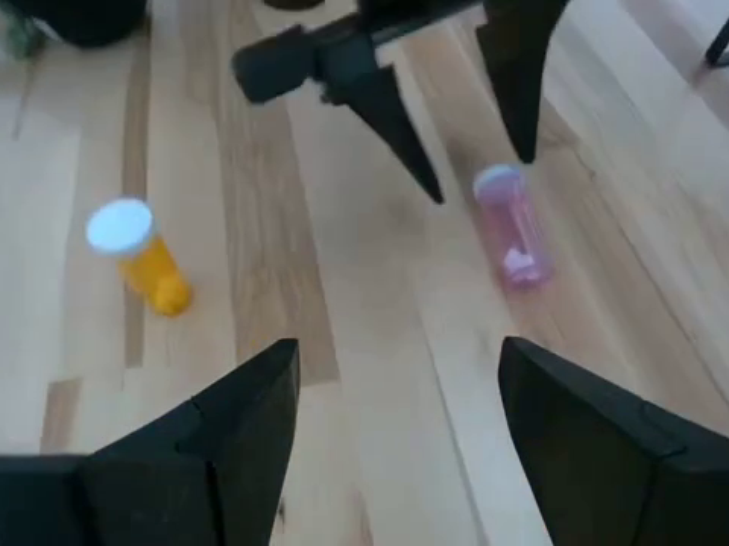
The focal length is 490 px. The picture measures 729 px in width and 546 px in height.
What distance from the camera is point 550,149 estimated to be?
29.9 centimetres

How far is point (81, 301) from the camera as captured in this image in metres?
0.25

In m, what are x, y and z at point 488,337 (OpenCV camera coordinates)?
(0.058, 0.031, 0.234)

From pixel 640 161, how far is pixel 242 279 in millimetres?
239

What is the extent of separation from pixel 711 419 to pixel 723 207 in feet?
0.42

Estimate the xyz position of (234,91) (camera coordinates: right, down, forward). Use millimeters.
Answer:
(-88, -123, 331)

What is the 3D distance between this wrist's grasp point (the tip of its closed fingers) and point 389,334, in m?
0.13

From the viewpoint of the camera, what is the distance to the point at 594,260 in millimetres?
256

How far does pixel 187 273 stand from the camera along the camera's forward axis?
0.836ft

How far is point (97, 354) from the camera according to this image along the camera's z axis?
23.2cm

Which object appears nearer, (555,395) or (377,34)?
(555,395)

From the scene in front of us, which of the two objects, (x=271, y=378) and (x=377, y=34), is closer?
(x=271, y=378)

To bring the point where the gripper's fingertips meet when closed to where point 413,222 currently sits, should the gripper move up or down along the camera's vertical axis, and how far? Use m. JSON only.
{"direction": "up", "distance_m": 0.047}

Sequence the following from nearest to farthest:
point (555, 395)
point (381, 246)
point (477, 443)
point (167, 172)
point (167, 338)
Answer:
point (555, 395) < point (477, 443) < point (167, 338) < point (381, 246) < point (167, 172)

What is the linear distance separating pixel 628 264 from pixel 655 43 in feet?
0.65

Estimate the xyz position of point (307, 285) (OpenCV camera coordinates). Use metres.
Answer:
(-0.029, 0.007, 0.250)

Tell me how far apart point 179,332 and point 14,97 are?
0.766ft

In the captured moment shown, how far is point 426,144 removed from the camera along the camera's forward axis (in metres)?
0.30

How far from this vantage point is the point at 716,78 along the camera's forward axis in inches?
13.01

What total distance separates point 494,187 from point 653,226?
3.57 inches

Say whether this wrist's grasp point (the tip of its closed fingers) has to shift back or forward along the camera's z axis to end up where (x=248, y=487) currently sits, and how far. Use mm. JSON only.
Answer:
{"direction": "back", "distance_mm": 39}

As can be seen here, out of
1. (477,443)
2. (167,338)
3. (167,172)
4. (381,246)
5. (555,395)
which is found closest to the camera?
(555,395)

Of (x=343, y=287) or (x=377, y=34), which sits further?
(x=343, y=287)

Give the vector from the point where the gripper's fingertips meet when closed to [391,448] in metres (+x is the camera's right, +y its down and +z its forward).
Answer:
(0.002, 0.055, 0.099)

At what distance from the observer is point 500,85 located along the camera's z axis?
0.25 meters

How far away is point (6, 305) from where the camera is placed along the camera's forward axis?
0.25 meters

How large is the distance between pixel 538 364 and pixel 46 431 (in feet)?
0.72
